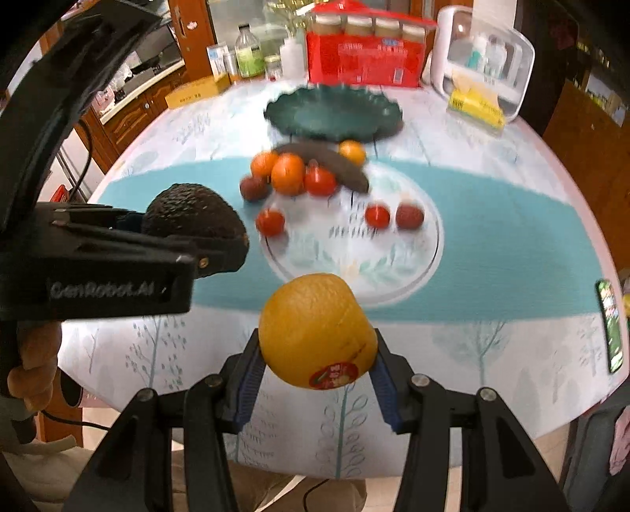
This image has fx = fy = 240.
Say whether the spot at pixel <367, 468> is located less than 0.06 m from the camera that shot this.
no
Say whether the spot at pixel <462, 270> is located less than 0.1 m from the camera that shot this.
no
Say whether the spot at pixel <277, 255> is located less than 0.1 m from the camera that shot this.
no
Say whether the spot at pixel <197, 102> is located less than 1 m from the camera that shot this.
yes
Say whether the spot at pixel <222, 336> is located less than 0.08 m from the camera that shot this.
no
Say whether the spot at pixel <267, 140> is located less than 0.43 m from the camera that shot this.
yes
